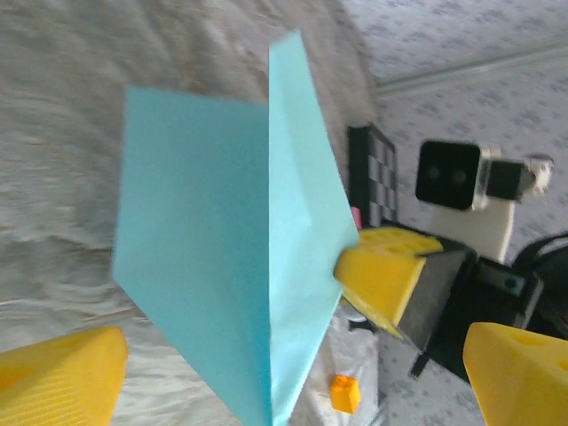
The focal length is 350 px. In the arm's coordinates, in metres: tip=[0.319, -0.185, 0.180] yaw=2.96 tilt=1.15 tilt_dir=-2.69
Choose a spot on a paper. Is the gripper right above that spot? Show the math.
Paper: pixel (213, 257)
Going straight down, the gripper lands at: (8, 303)
Error right in the image ≈ 0.045 m
Error up in the image ≈ 0.023 m
Image right, in the arm's axes = (cos(yaw), sin(yaw)) = (cos(2.96), sin(2.96)) = (-0.984, 0.181)
Image up, in the arm's axes = (-sin(yaw), cos(yaw)) = (-0.181, -0.984)
Move = error right * image right + error up * image up = 0.045 * (-0.984, 0.181) + 0.023 * (-0.181, -0.984) = (-0.048, -0.014) m
New position = tip + move = (0.319, -0.185) + (-0.048, -0.014) = (0.271, -0.199) m
Length of the move = sqrt((-0.048)^2 + (-0.014)^2) = 0.050 m
Lined up (within 0.02 m)? 0.050 >= 0.02, so no
